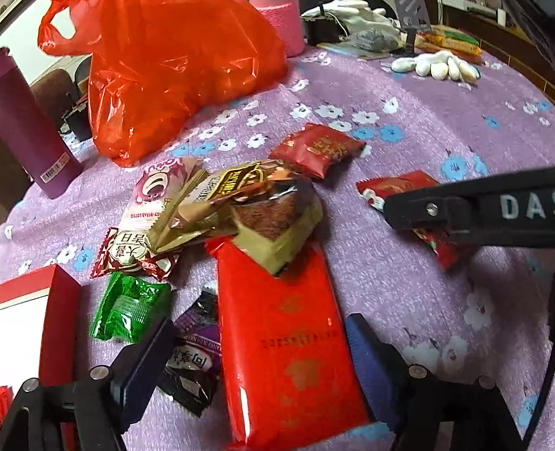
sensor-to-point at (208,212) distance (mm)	142
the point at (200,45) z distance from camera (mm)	234
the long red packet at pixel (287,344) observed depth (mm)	99
